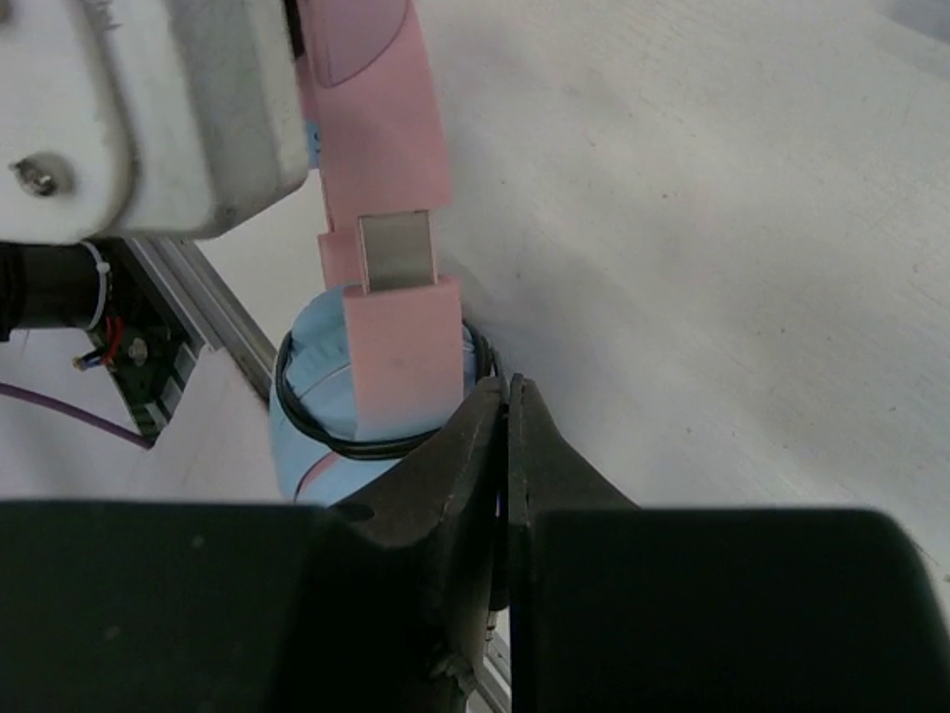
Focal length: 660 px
claw tip to the light-blue ear cup seen at [318, 374] distance (centimeters): 6.7
